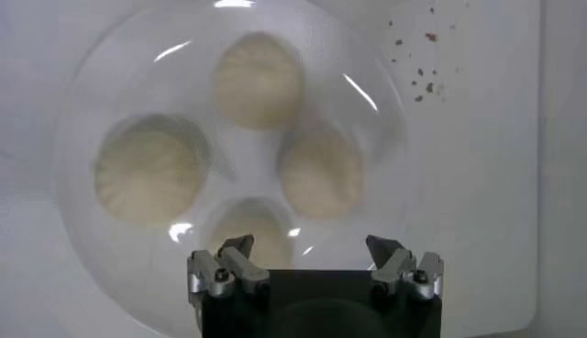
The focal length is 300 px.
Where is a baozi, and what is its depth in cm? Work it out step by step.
Pixel: (316, 172)
Edge pixels: (308, 130), (334, 218)
Size in the image = sqrt((334 - 308)^2 + (218 - 130)^2) = 92 px
Physical size: about 9.4 cm
Depth = focal length * physical size / size in the image = 300 * 9.4 / 92 = 30.7 cm
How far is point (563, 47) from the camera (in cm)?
34.6
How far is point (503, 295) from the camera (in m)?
0.37
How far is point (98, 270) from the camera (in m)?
0.26
